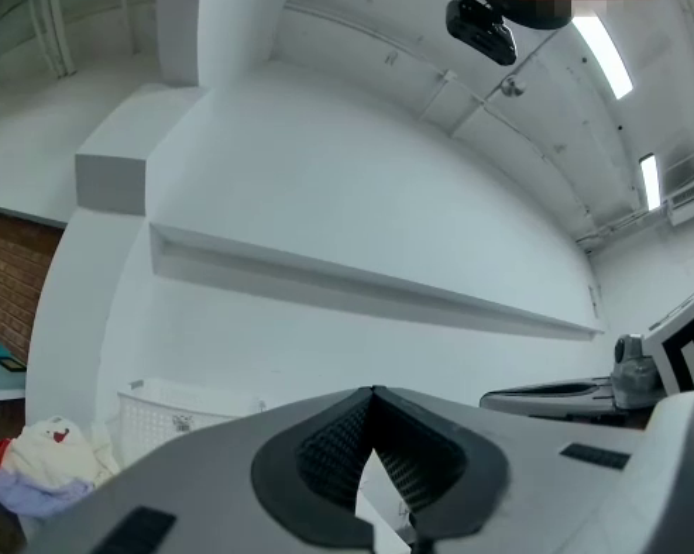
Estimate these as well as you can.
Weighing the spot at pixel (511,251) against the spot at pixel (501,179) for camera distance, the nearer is the spot at pixel (511,251).
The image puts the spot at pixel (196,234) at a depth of 0.70 metres.
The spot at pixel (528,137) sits 1.42 metres from the camera.
